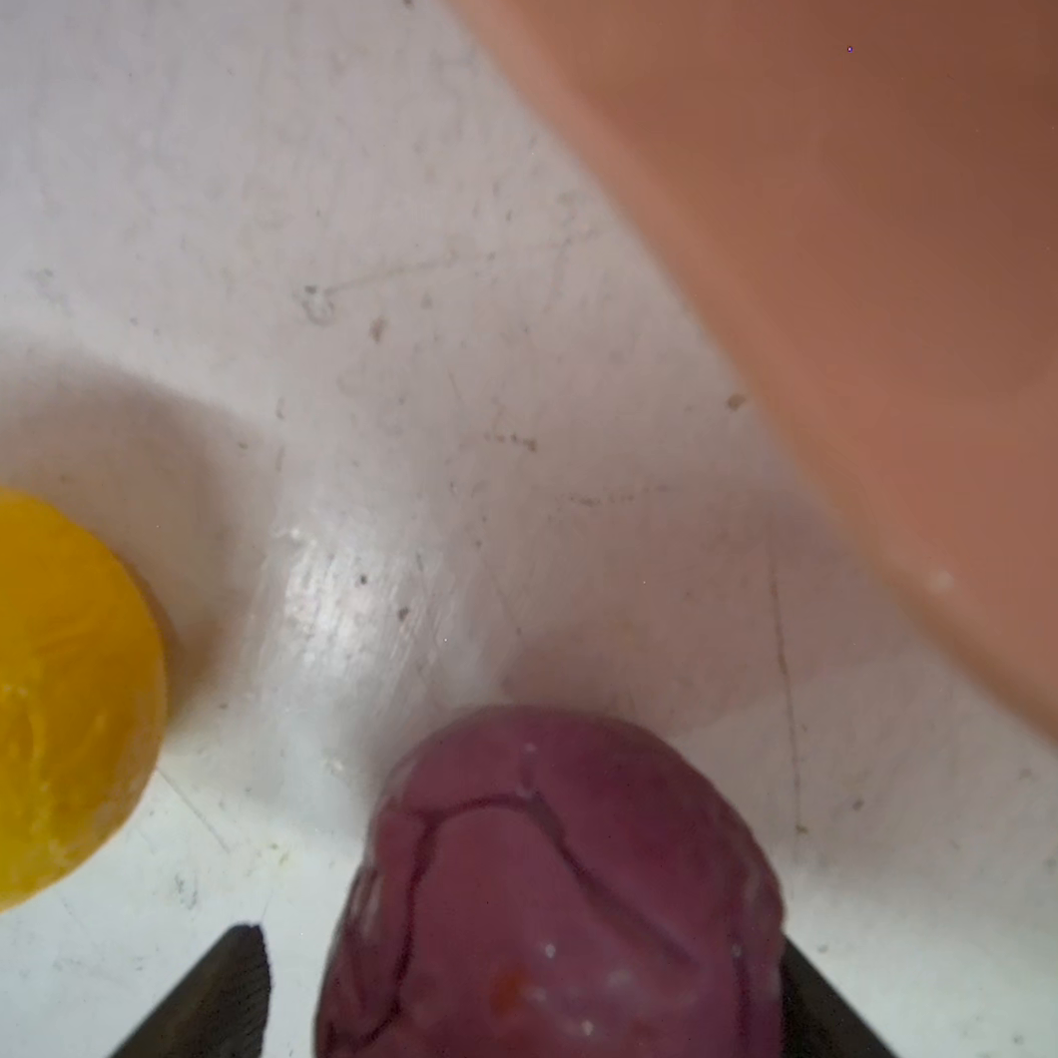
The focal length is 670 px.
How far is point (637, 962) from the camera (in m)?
0.06
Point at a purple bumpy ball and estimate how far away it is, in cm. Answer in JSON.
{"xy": [555, 945], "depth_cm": 6.4}
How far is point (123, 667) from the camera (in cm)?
8.6
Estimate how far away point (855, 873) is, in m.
0.11
